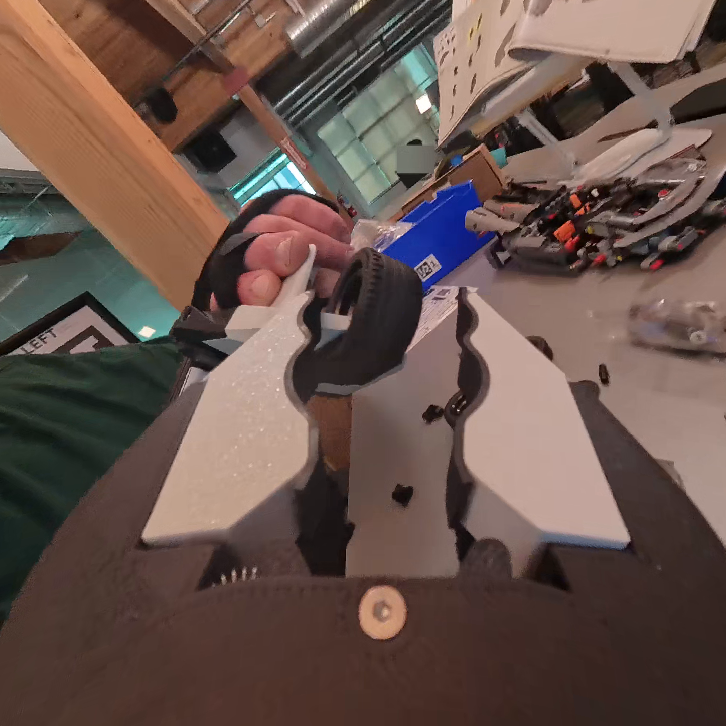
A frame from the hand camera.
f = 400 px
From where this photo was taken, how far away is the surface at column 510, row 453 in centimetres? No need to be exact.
About 7 cm
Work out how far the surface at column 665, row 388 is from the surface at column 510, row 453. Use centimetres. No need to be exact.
About 21 cm
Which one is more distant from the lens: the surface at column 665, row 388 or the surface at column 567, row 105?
The surface at column 567, row 105
